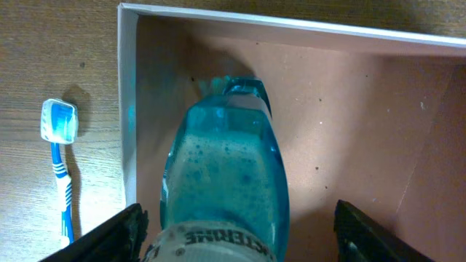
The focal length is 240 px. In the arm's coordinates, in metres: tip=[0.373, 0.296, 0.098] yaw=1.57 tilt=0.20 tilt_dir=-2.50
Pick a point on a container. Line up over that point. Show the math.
Container: at (365, 84)
Where the gripper would land: (247, 138)
Offset right in the image ≈ 0.086 m
Offset up in the image ≈ 0.046 m
Image right, in the arm's axes = (cos(yaw), sin(yaw)) = (cos(1.57), sin(1.57)) = (0.001, 1.000)
Image up, in the arm's axes = (-sin(yaw), cos(yaw)) = (-1.000, 0.001)
Move = offset right · image right + offset up · image up = 0.086 · (0.001, 1.000) + 0.046 · (-1.000, 0.001) = (-0.046, 0.086) m
Goal = tip + move = (0.373, 0.296) + (-0.046, 0.086) = (0.327, 0.382) m
Distance to move = √((-0.046)² + 0.086²) = 0.098 m
Lined up before moving (within 0.02 m)? 0.098 ≥ 0.02, so no
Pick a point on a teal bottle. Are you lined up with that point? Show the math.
Teal bottle: at (226, 185)
Where the gripper would land: (247, 138)
Offset right in the image ≈ 0.000 m
Offset up in the image ≈ 0.021 m, after correcting for the viewing angle (in raw pixels, the point is below the landing spot)
Image right, in the arm's axes = (cos(yaw), sin(yaw)) = (cos(1.57), sin(1.57)) = (0.001, 1.000)
Image up, in the arm's axes = (-sin(yaw), cos(yaw)) = (-1.000, 0.001)
Move = offset right · image right + offset up · image up = 0.000 · (0.001, 1.000) + 0.021 · (-1.000, 0.001) = (-0.021, 0.000) m
Goal = tip + move = (0.373, 0.296) + (-0.021, 0.000) = (0.352, 0.296) m
Distance to move = √((-0.021)² + 0.000²) = 0.021 m
Lined up (within 0.02 m)? 0.021 ≥ 0.02, so no
